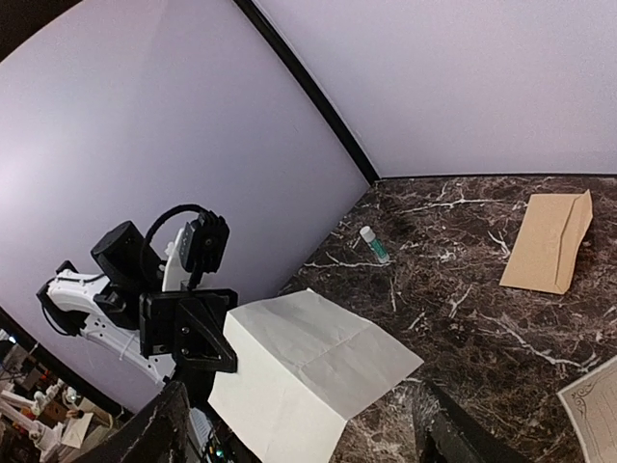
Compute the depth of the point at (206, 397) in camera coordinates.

It's roughly 57.1 cm from the lens.

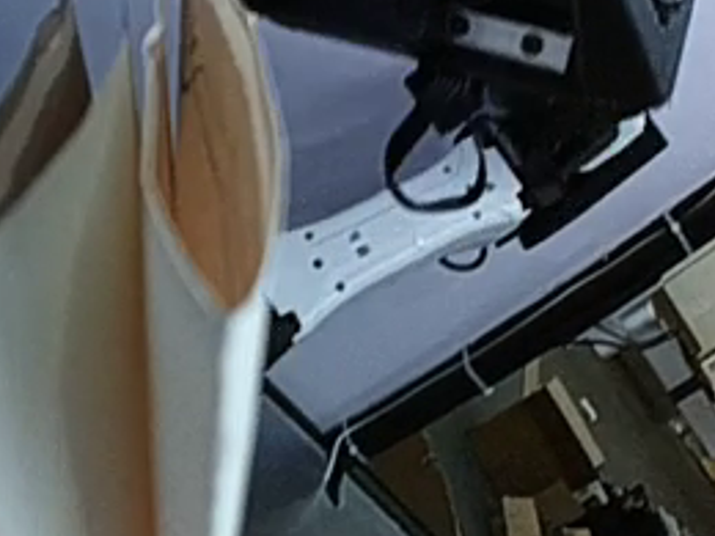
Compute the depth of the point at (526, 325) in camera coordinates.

It's roughly 77.5 cm from the lens.

